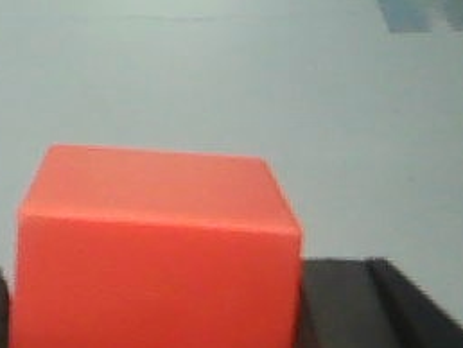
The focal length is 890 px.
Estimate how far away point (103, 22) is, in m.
1.801
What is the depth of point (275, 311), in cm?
11.5
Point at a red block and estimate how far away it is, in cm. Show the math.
Position in the image: (158, 287)
Endpoints: (13, 308), (293, 327)
Apparent size = √((293 - 13)² + (327 - 308)²) = 281 px
True size ≈ 3.6 cm
Depth = focal length · true size / apparent size = 890 · 3.6 / 281 = 11.4 cm
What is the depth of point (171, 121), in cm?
156.5
